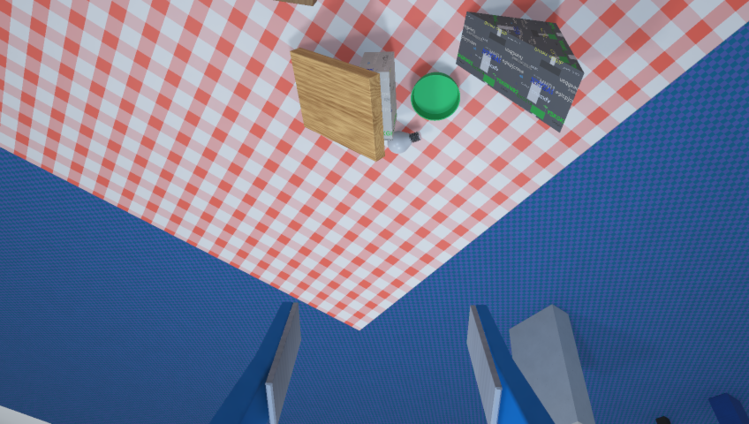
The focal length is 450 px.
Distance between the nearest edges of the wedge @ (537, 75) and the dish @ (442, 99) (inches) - 0.6 inches
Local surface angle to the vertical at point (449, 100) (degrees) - 89°
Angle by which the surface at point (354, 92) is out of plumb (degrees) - 52°
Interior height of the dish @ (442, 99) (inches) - 0.4 inches
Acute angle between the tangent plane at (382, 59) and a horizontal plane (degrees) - 90°
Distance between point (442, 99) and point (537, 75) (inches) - 5.2 inches
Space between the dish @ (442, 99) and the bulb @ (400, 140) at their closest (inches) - 0.7 inches
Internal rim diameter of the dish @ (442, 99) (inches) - 2.0 inches
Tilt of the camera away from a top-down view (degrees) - 41°
